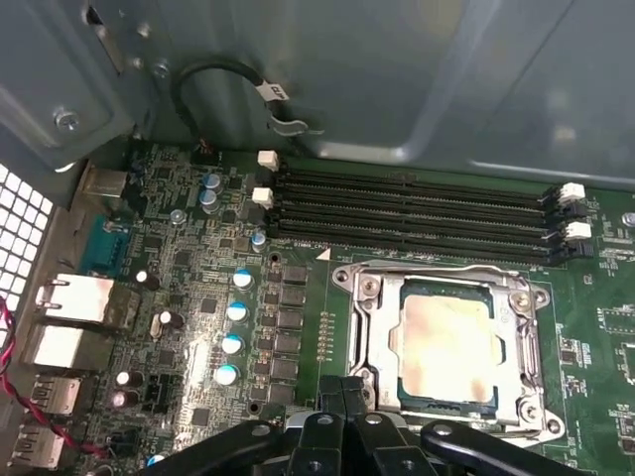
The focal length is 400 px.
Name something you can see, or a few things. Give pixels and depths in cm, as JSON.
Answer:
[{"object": "small flat silvery-grey cpu", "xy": [446, 342], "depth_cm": 16.8}, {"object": "green motherboard", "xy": [198, 297], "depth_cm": 17.8}, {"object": "thin dark-grey metal cpu cover", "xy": [520, 342], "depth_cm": 17.1}]

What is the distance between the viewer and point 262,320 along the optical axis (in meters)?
0.175

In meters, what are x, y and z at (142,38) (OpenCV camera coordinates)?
(-0.062, -0.074, 0.141)

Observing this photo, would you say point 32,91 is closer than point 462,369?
Yes

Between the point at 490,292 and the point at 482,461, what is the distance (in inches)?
3.83

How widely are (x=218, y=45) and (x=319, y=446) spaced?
139 millimetres

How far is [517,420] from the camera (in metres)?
0.160

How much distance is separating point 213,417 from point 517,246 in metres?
0.160

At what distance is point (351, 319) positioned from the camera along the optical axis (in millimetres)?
174

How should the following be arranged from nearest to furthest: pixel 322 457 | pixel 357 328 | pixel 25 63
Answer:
pixel 322 457, pixel 25 63, pixel 357 328

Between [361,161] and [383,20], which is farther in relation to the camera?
[361,161]

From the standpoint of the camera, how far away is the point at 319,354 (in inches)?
6.74

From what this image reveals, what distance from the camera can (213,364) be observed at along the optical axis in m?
0.168

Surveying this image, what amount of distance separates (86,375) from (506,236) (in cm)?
19.7

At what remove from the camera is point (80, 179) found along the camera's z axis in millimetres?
164

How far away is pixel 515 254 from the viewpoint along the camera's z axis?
18.9cm

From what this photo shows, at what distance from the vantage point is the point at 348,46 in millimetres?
143

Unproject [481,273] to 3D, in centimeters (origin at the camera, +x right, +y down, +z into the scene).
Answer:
(7.9, 1.5, 18.6)
